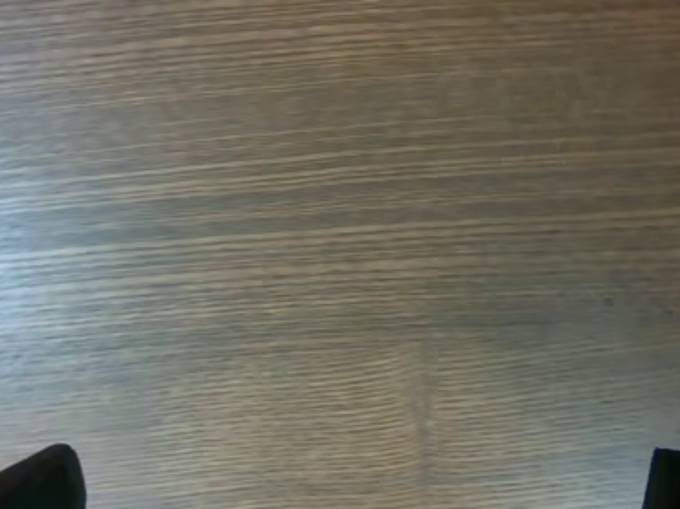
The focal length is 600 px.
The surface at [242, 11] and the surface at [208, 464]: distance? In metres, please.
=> about 0.164 metres
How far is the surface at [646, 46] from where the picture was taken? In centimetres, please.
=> about 21.3 centimetres
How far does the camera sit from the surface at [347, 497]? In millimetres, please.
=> about 224 millimetres
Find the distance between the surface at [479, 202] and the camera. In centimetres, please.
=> about 21.7 centimetres
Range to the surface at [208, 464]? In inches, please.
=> about 8.8 inches
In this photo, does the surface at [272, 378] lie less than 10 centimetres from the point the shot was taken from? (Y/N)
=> N
